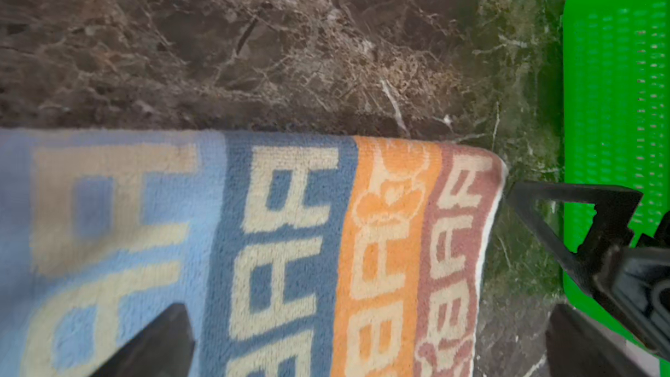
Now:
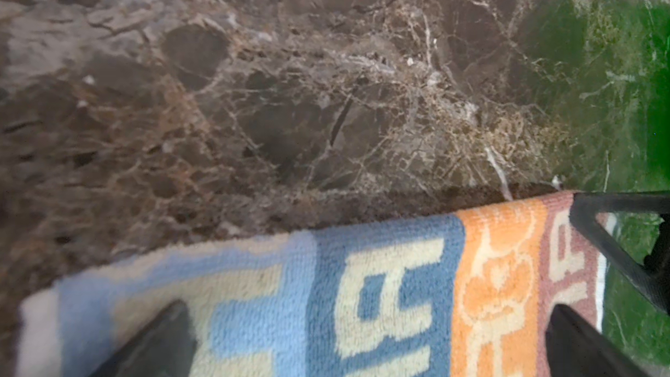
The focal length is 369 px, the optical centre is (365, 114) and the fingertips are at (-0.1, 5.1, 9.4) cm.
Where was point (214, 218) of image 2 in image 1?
[130, 95]
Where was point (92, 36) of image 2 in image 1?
out of view
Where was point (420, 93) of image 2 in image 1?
[320, 24]
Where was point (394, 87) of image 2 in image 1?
[296, 16]
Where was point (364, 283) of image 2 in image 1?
[273, 177]
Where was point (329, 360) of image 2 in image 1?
[234, 233]
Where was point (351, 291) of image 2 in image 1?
[262, 183]
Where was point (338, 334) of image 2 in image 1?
[246, 216]
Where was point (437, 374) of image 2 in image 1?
[327, 259]
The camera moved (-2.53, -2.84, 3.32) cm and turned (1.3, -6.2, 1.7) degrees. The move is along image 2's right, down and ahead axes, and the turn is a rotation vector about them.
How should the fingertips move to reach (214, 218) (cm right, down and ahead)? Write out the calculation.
Same point in image 1: (130, 95)
Lens distortion: small
Corrected for the turn = (130, 95) rotated by (-1.3, 6.2, -1.7) degrees = (183, 110)
Shift in y = 110 - 218 = -108 px
Pixels from centre = 110 - 114 = -4 px
Depth = (focal length * move down - pixels from centre * move ahead) / shift = (369 * (-2.84) - (-4) * 3.32) / (-108) = (-1047.96 - (-13.28)) / (-108) = -1034.68 / (-108) = 9.6 cm
Right of the camera ~ -4.0 cm
Down from the camera ~ 2.5 cm
Offset = (right, down, depth) - fingertips = (-4.0, 2.5, 9.6) - (-0.1, 5.1, 9.4) = (-3.9, -2.6, 0.2) cm
Would closing now pinch that exact spot? no
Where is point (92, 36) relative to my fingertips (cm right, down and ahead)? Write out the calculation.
Same point in image 1: out of view, so can't triangulate
Estimated depth ~ 8.8 cm
Right of the camera = (x - centre x) * depth / focal length = (92 - 365) * 8.8 / 369 = -6.5 cm
Down from the camera = (y - centre y) * depth / focal length = (36 - 114) * 8.8 / 369 = -1.9 cm
Offset = (right, down, depth) - fingertips = (-6.5, -1.9, 8.8) - (-0.1, 5.1, 9.4) = (-6.4, -7.0, -0.6) cm
Would closing now pinch that exact spot? no
